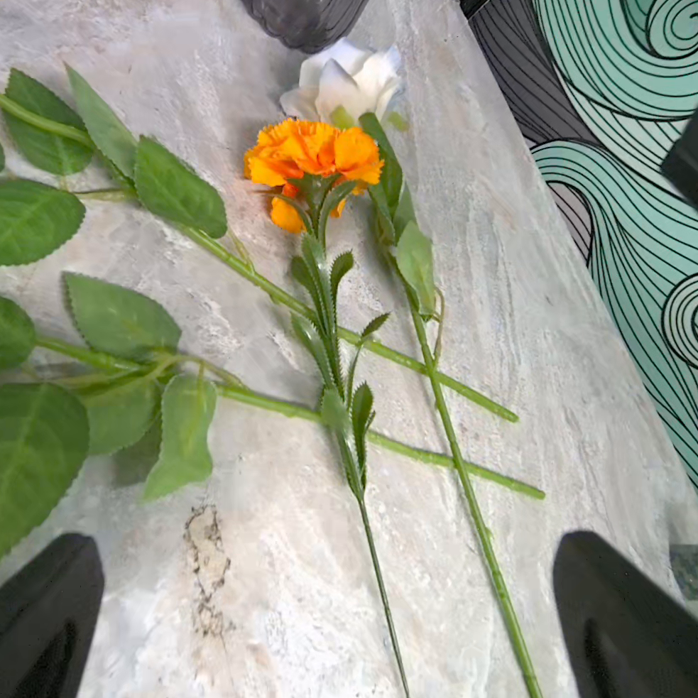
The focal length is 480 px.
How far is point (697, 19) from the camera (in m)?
0.519
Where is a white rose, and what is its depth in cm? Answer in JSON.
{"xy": [346, 77], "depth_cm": 28.7}
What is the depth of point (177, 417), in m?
0.177
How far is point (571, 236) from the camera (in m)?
0.573
